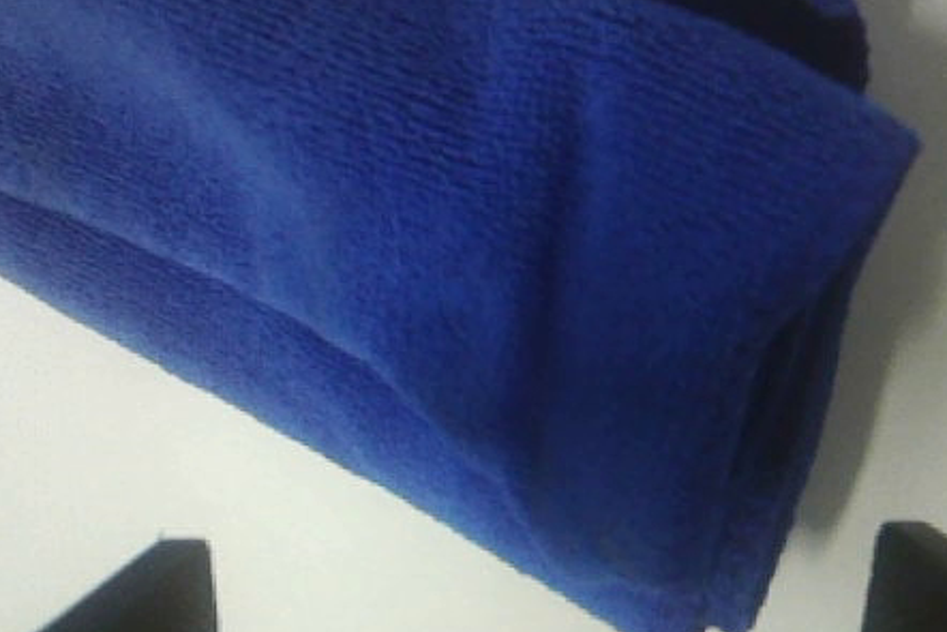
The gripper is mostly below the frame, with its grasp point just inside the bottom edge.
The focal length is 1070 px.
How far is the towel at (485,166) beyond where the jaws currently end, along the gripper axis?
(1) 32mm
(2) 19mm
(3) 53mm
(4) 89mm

2

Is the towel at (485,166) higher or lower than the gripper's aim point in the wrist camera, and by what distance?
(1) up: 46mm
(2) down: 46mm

1

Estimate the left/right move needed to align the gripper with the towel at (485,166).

Left: 5mm

